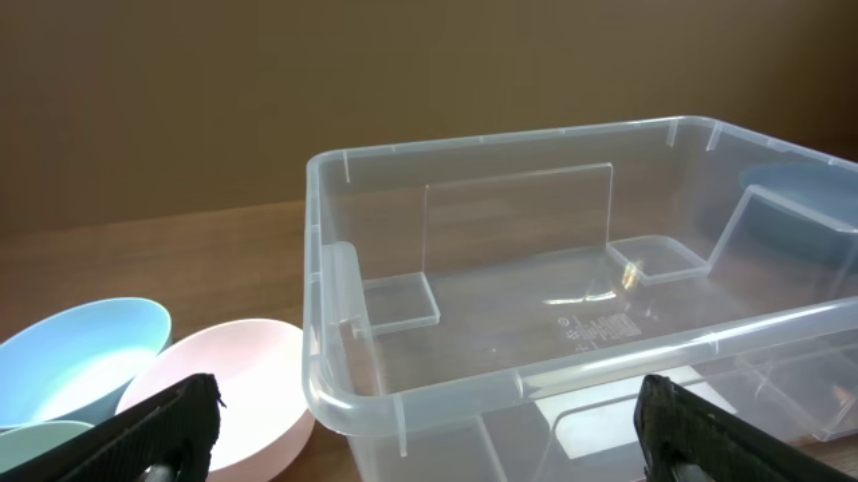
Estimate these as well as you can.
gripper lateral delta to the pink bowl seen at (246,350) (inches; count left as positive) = 5.2
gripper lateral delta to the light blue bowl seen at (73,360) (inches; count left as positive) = 10.9
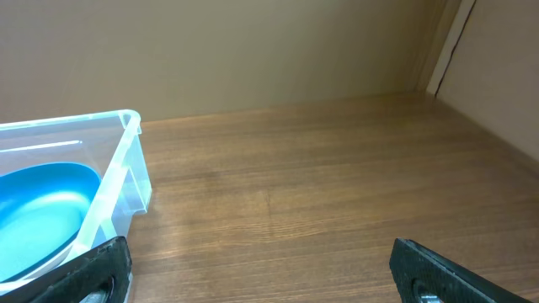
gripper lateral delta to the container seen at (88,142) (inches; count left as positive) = 10.9
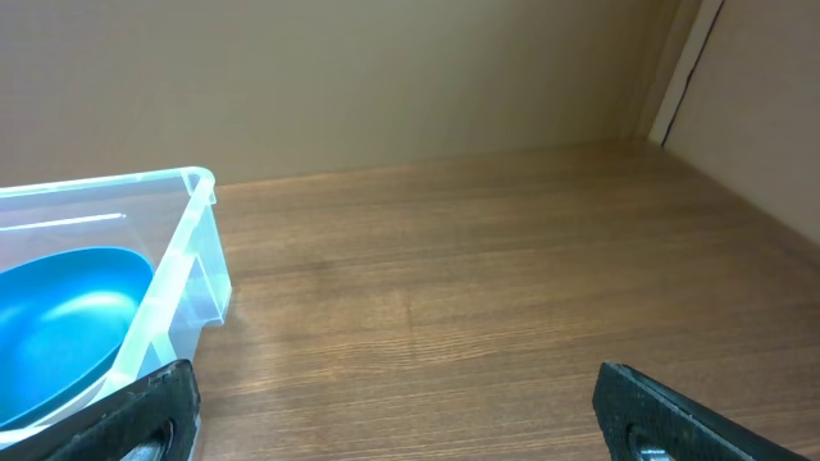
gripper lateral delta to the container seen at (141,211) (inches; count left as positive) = 10.6
